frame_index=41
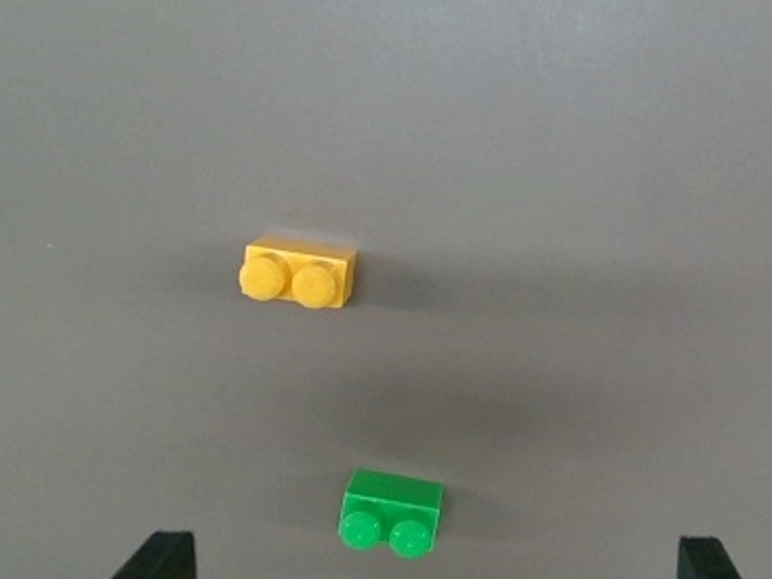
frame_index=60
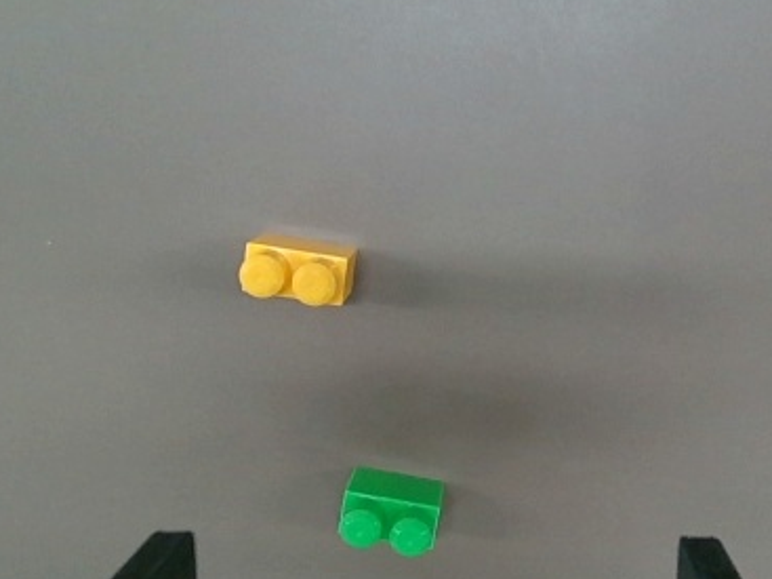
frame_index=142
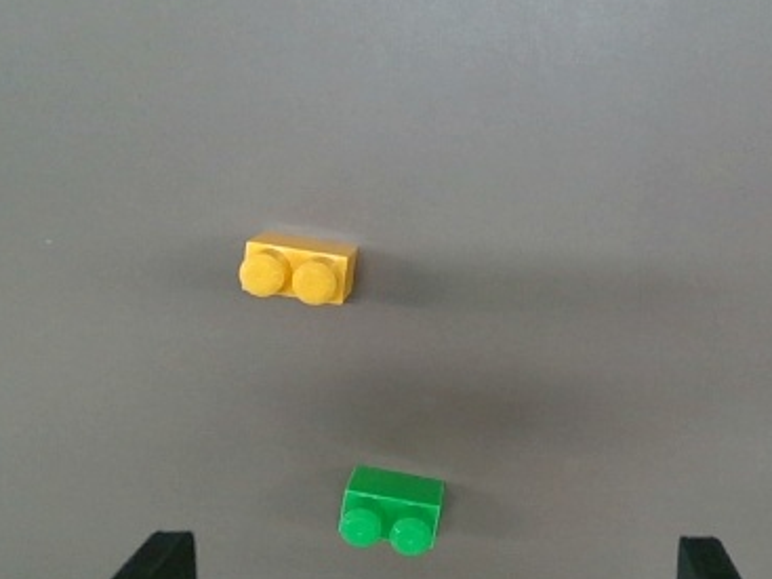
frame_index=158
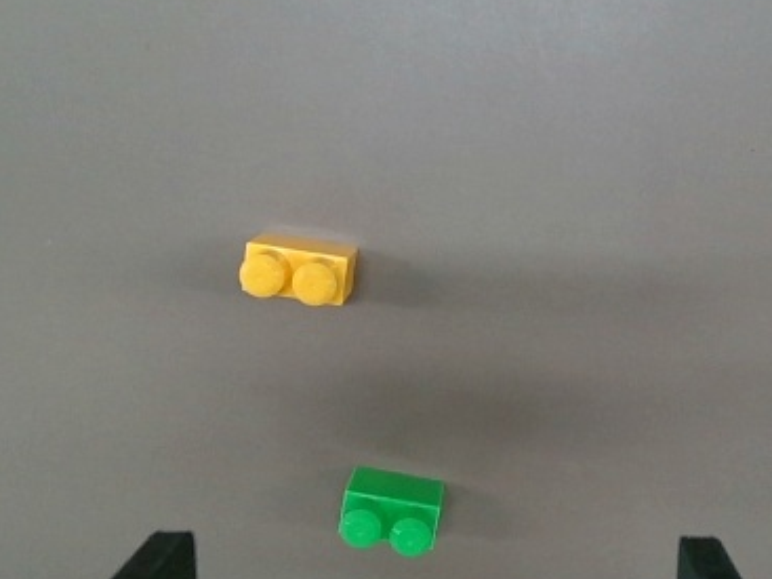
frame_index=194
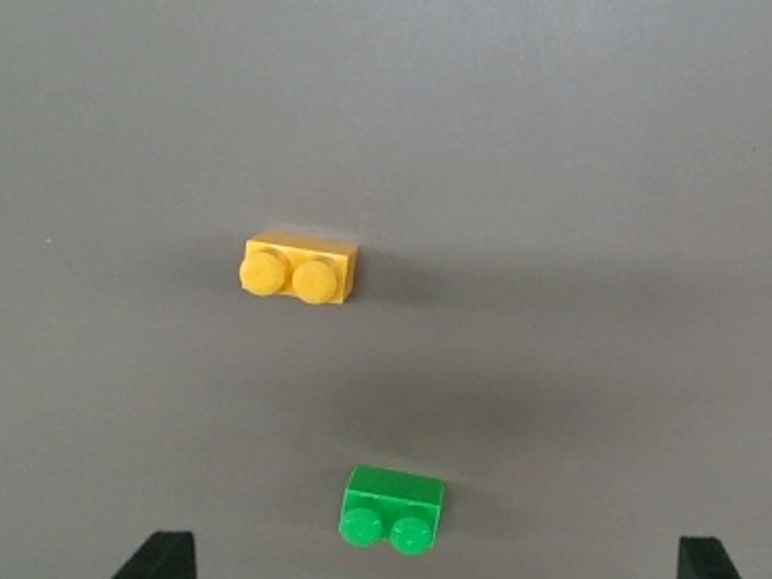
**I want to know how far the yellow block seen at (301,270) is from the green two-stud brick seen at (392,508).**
That's roughly 167 mm.

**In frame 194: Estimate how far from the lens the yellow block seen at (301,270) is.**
482 mm or so.

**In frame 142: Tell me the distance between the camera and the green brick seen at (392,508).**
Close to 525 mm.

